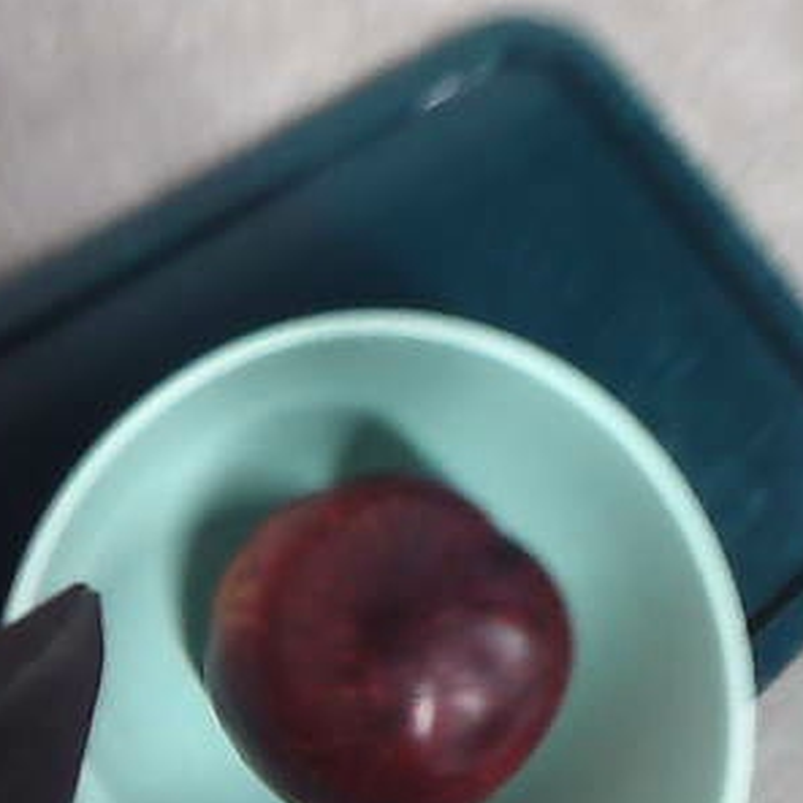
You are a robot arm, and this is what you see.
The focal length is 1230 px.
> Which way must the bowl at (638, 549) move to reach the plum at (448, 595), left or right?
left
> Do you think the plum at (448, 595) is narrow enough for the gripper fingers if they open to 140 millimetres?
yes
